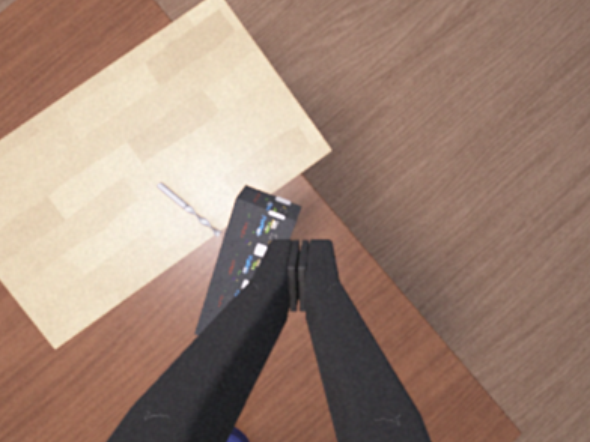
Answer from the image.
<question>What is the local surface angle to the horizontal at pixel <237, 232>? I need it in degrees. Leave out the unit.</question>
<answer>27</answer>
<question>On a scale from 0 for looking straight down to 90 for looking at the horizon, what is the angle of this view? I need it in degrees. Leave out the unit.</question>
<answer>4</answer>
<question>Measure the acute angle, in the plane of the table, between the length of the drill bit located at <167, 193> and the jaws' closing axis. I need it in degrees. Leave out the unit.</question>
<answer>40</answer>
